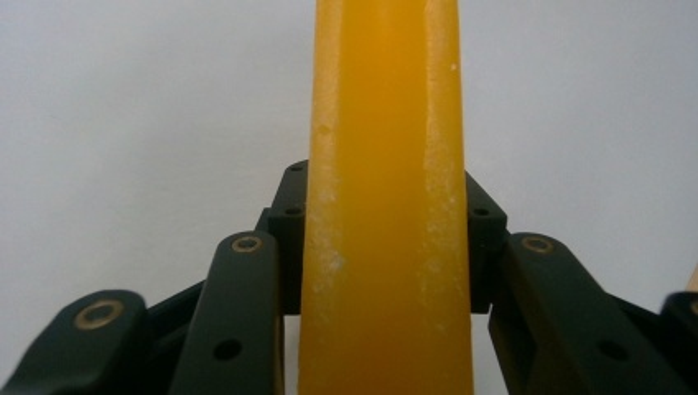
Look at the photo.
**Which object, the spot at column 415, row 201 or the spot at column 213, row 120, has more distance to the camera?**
spot at column 213, row 120

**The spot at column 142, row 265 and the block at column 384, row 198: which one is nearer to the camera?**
block at column 384, row 198

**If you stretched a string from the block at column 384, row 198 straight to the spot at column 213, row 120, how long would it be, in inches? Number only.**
4.6

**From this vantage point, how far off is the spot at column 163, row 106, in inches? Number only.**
6.3

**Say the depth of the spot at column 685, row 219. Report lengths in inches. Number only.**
6.8

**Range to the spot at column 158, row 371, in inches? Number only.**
2.5

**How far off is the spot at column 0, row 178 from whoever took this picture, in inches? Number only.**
5.7

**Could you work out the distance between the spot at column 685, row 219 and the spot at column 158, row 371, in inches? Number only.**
9.0

